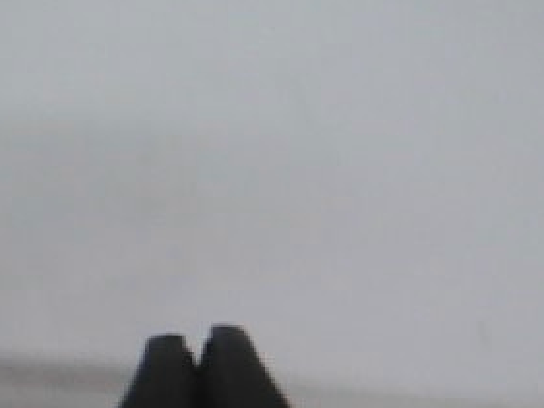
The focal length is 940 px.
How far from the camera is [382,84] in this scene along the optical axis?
0.709 ft

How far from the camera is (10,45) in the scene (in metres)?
0.21

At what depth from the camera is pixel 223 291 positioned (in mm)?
217

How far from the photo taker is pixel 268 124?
0.701ft

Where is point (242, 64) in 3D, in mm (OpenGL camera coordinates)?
(-7, 32, -213)

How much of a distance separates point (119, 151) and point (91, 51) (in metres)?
0.02

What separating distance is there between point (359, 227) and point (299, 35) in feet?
0.15

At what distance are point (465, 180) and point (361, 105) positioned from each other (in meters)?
0.03

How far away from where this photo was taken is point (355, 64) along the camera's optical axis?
21.5 cm

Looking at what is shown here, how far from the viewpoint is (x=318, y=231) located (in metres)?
0.22

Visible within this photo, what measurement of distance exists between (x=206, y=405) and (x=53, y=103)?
5.06 inches

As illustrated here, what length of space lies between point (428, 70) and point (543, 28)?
0.091 feet

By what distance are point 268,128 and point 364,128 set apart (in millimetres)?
22

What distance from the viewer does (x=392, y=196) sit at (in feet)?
0.71

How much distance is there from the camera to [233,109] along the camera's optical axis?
0.21 m

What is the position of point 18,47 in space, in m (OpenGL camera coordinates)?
(-0.057, 0.035, -0.209)

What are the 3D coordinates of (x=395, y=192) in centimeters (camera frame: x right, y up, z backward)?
(2.8, 0.3, -21.8)

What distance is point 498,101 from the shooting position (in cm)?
21.9
